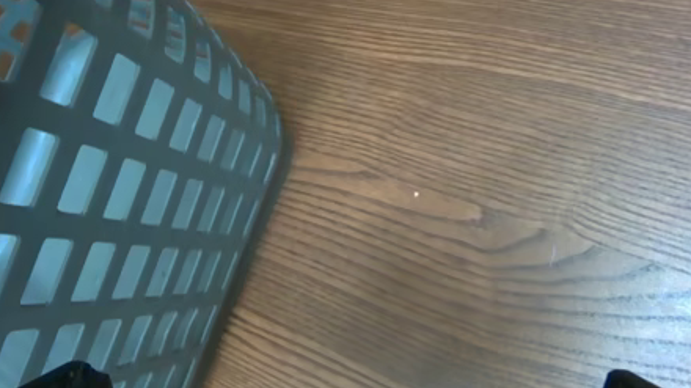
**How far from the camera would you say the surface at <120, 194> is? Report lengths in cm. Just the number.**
21.0

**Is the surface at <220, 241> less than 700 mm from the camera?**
yes

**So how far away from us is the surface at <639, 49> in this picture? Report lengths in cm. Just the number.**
30.8

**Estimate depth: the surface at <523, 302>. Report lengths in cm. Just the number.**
30.4

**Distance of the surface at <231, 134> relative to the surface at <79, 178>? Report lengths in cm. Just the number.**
9.8

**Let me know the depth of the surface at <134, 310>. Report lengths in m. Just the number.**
0.243

